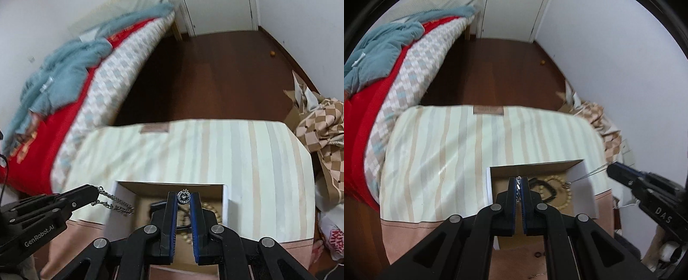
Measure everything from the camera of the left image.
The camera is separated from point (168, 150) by 34.0 centimeters.
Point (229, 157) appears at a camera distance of 29.1 centimeters.
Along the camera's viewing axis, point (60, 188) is 38.7 centimeters out.
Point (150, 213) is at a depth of 25.3 centimeters.
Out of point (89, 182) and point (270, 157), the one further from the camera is point (89, 182).
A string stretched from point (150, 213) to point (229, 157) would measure 17.3 centimeters.
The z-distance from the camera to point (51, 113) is 62.3 centimeters.
